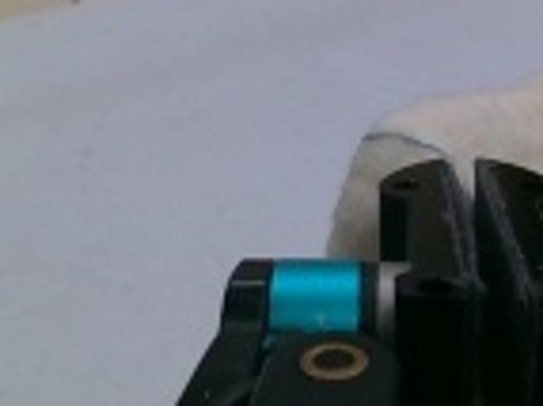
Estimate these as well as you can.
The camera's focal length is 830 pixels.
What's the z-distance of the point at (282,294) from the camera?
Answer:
85 mm.
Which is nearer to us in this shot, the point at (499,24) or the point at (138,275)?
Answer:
The point at (138,275).
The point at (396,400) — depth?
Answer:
66 mm.
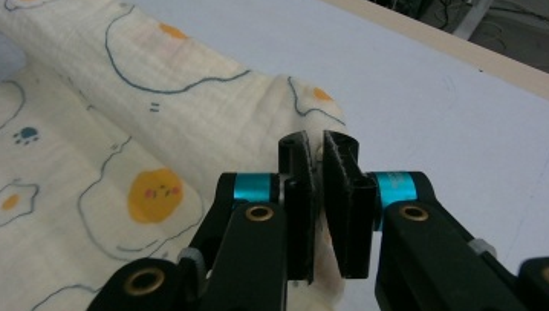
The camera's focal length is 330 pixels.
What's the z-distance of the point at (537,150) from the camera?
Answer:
223 mm.
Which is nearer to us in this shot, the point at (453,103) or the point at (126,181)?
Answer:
The point at (126,181).
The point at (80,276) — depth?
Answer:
169 mm.
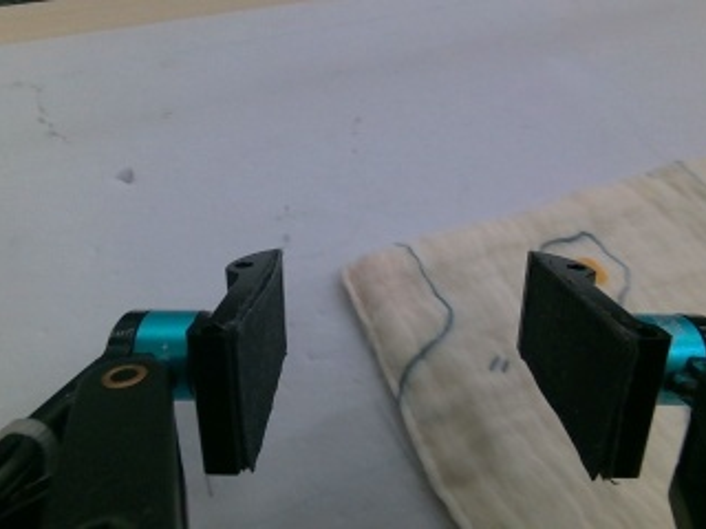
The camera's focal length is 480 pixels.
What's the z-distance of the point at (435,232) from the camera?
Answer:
155 mm.
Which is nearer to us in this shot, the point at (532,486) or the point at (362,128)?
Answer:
The point at (532,486).
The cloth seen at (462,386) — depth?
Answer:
125 mm.
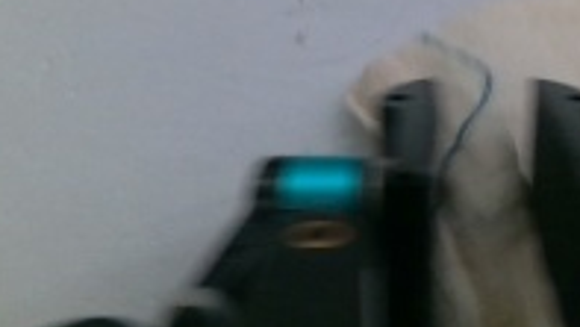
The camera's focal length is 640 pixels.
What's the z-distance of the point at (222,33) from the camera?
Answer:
156 mm.
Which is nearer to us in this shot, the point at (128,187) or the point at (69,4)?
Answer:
The point at (128,187).
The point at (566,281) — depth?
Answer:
83 mm.
